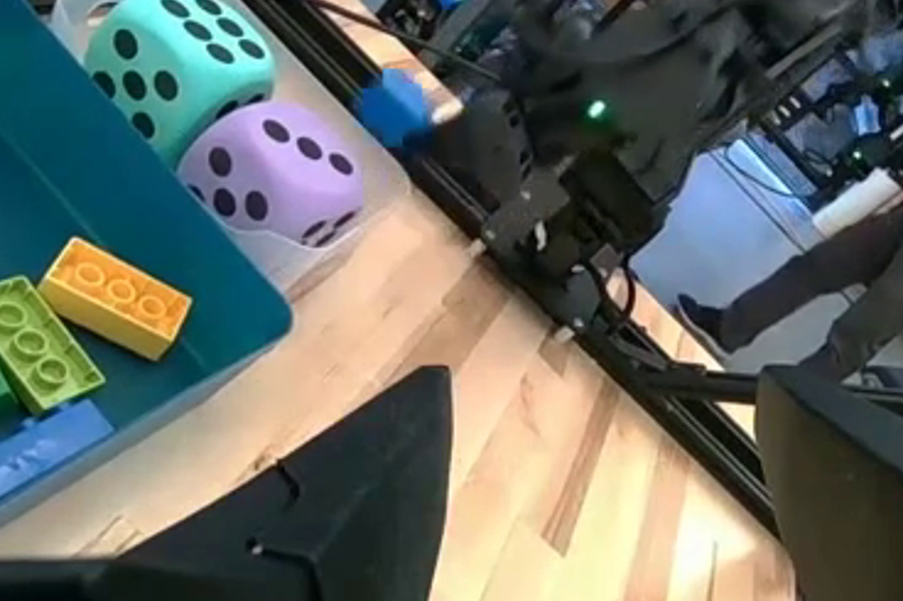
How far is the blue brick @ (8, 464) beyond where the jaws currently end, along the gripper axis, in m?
Around 0.157 m to go.
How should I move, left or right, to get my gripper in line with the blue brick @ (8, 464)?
Left, judging by the image.
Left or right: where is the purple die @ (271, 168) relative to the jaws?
That's left.
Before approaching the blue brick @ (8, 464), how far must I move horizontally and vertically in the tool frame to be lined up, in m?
The gripper should go 0.214 m left and 0.119 m down.
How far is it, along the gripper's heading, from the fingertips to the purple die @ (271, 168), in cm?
34.1 cm along the approach axis.
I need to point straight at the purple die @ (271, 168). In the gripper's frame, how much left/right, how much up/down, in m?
It's 0.166 m left and 0.047 m down.
